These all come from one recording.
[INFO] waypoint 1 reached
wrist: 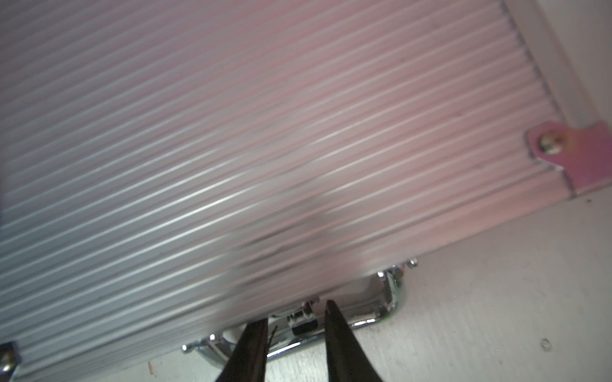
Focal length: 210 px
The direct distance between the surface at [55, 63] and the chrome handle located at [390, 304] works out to 7 inches.
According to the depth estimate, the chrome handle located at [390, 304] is 5 inches from the camera.
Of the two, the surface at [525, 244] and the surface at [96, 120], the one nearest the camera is the surface at [96, 120].
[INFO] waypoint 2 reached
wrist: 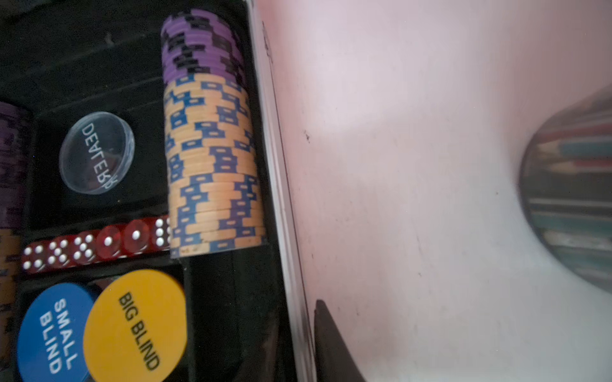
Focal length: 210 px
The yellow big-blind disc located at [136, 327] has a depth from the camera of 4 inches.
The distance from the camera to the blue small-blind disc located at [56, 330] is 4 inches.
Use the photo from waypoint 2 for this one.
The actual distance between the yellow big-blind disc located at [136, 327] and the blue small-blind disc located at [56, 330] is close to 2 inches.
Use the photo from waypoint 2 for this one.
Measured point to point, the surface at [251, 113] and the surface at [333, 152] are 2 inches apart.
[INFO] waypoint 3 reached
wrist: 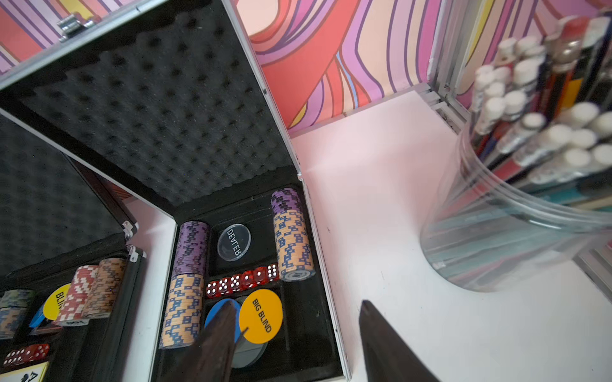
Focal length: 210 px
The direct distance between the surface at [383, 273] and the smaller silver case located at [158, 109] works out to 12 inches.
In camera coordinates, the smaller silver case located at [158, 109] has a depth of 9 inches.
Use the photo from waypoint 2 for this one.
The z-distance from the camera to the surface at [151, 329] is 4 inches.
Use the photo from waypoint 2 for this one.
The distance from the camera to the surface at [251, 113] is 4 inches.
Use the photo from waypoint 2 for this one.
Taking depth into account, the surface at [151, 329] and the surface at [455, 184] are 6 inches apart.
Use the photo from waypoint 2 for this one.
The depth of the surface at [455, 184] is 4 inches.
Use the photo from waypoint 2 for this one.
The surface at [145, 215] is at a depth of 5 inches.
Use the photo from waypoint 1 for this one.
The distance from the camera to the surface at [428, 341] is 5 inches.
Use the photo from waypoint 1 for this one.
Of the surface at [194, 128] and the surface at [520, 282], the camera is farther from the surface at [520, 282].
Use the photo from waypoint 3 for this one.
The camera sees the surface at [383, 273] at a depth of 10 inches.
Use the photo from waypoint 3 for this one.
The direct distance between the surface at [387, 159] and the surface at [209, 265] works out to 12 inches.
